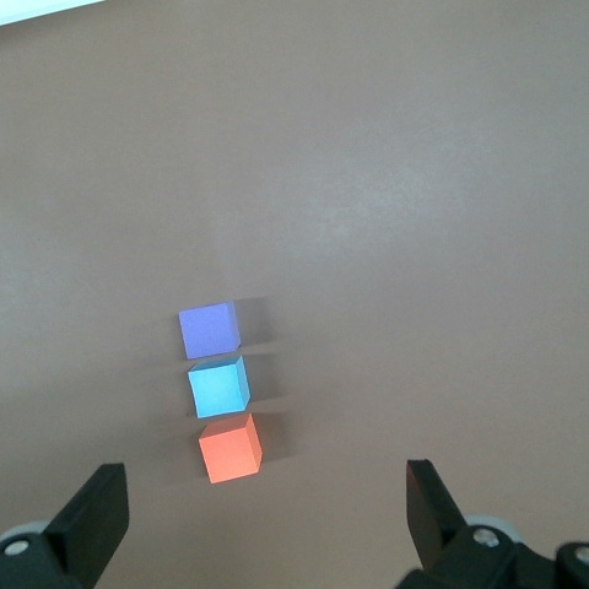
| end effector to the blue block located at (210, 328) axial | 41.5 centimetres. |
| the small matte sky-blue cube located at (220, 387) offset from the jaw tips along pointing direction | 41.6 centimetres. |
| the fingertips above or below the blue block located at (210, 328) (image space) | Below. |
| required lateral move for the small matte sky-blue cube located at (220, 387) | Left. |
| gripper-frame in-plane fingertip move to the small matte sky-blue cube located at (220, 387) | Left 8.2 centimetres and down 10.1 centimetres. |
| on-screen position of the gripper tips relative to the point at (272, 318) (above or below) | Below. |
